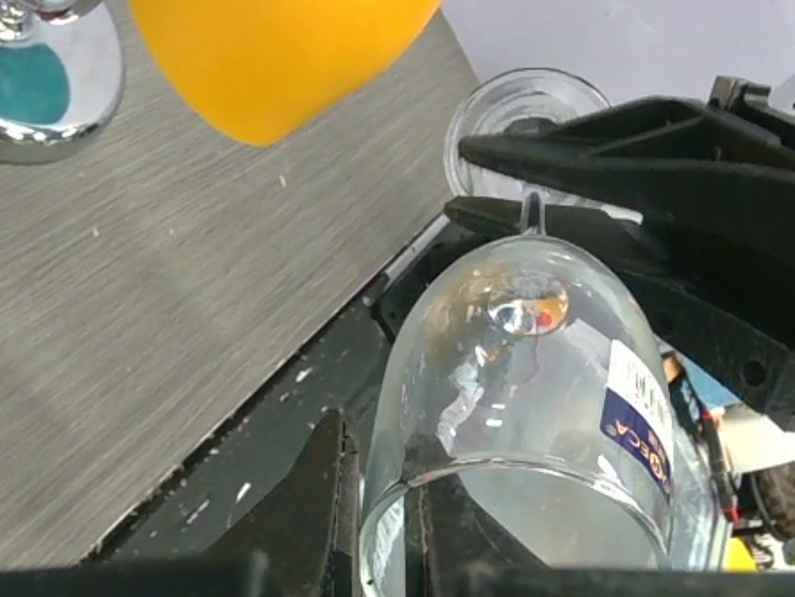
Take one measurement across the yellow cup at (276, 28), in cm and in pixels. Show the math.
Actual span ≈ 9.1 cm
Edges: (138, 28), (422, 28)
Apparent span = 422 - 138 = 284 px
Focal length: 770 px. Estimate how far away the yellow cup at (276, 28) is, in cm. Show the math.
Distance from the camera = focal length × actual span / apparent span = 770 × 9.1 / 284 = 24.7 cm
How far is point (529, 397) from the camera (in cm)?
12.7
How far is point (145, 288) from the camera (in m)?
0.44
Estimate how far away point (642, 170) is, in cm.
22.6
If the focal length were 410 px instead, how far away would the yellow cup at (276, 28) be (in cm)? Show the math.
Distance from the camera = focal length × actual span / apparent span = 410 × 9.1 / 284 = 13.1 cm
